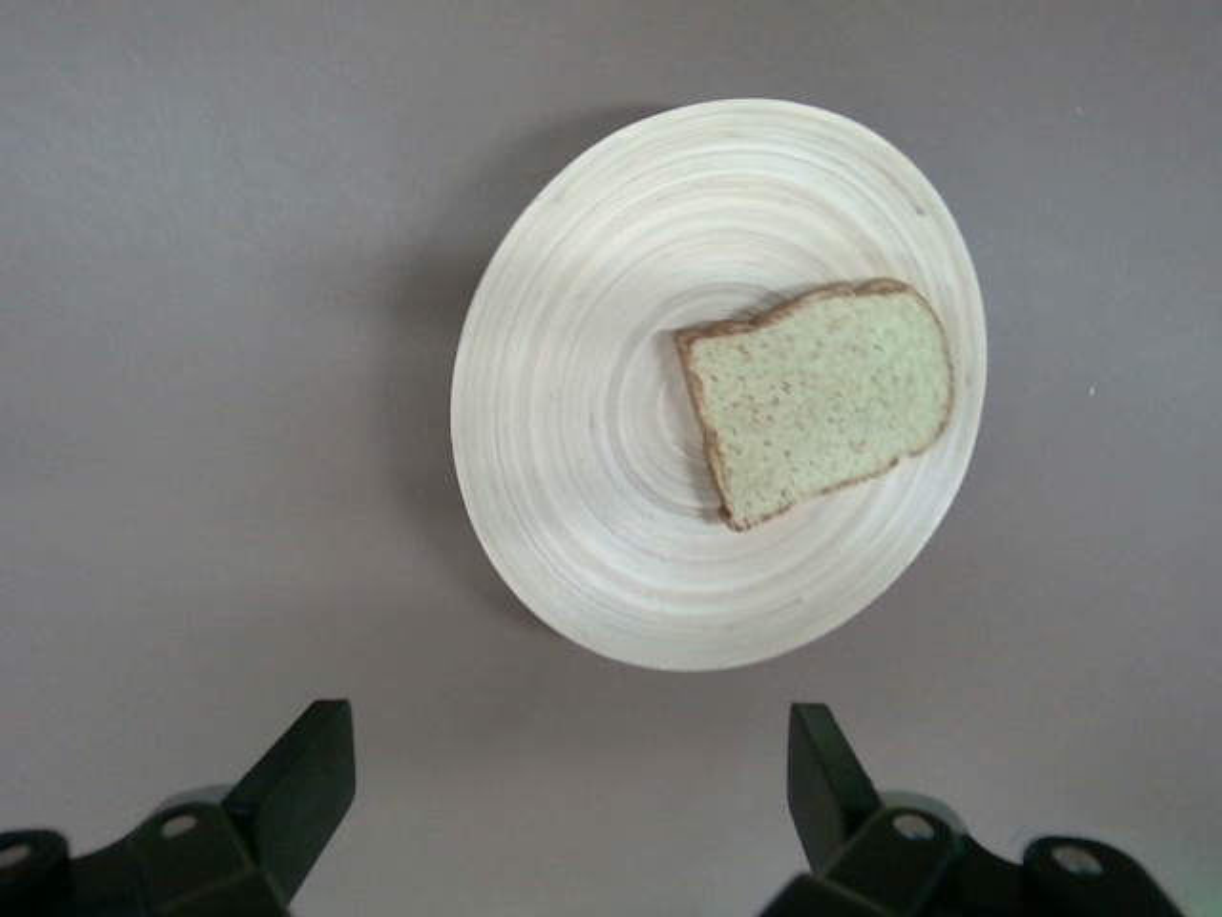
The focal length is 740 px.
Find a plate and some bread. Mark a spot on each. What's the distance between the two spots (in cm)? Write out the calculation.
Plate: pixel (711, 211), depth ≈ 37.3 cm
Bread: pixel (825, 390), depth ≈ 40.6 cm
Gap across the image ≈ 11.0 cm
Depth gap = 40.6 − 37.3 = 3.3 cm
Straight-line distance = √(gap across the image² + depth gap²) = √(11.0² + 3.3²) = 11.5 cm
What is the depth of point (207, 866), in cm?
9.4
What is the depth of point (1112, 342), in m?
0.497
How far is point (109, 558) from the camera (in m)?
0.355
